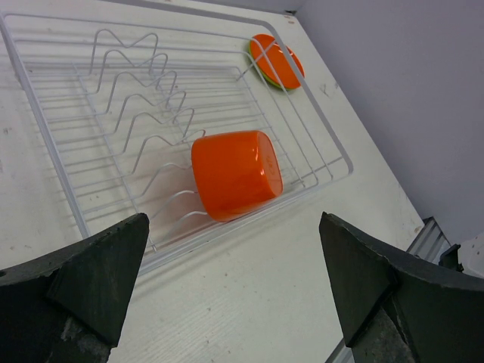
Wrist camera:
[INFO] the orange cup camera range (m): 0.338
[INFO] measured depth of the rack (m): 0.429
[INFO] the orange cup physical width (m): 0.102
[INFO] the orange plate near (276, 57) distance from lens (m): 0.694
